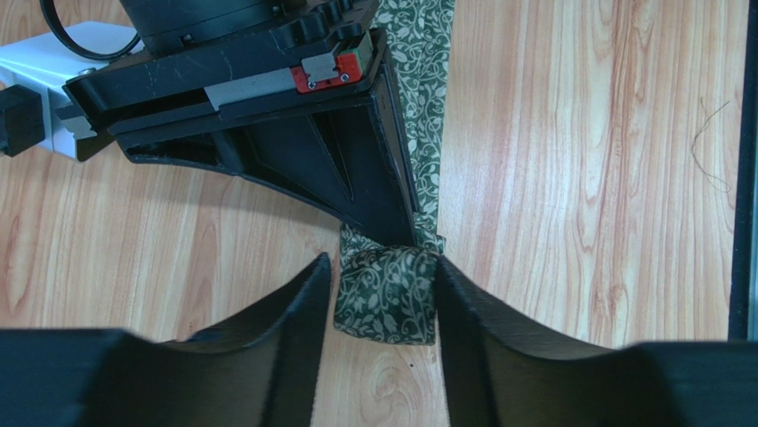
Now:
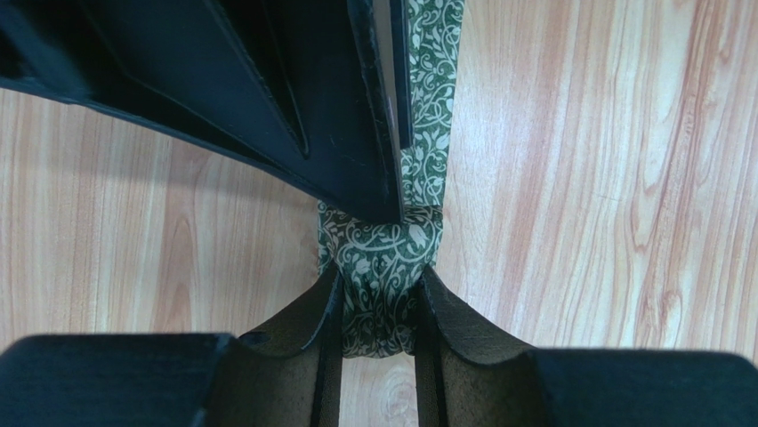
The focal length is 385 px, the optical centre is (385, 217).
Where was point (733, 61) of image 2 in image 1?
[647, 101]
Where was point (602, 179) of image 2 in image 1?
[551, 192]
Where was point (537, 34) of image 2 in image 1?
[492, 81]
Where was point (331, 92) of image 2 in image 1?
moved
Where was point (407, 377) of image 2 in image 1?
[394, 362]
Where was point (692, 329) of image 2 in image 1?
[638, 319]
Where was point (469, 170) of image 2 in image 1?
[442, 185]
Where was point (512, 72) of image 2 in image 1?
[474, 109]
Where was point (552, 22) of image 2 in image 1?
[503, 72]
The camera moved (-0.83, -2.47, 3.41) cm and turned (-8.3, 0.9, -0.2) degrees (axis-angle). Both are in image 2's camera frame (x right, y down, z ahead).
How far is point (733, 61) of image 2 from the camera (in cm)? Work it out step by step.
Match in image 1: (647, 101)
Lens distortion: small
Without the rotation = (647, 101) rotated by (8.3, -0.9, 0.2) degrees = (653, 40)
Disparity in x = 653 - 733 = -80 px
Pixels from centre = 653 - 385 = 268 px
Depth = (focal length * move right - pixels from centre * move ahead) / disparity = (385 * (-0.83) - 268 * 3.41) / (-80) = (-319.55 - 913.88) / (-80) = -1233.43 / (-80) = 15.4 cm
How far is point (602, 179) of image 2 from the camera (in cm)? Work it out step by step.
Match in image 1: (551, 192)
Lens distortion: small
Without the rotation = (551, 192) rotated by (8.3, -0.9, 0.2) degrees = (547, 136)
Disparity in x = 547 - 602 = -55 px
Pixels from centre = 547 - 385 = 162 px
Depth = (focal length * move right - pixels from centre * move ahead) / disparity = (385 * (-0.83) - 162 * 3.41) / (-55) = (-319.55 - 552.42) / (-55) = -871.97 / (-55) = 15.9 cm
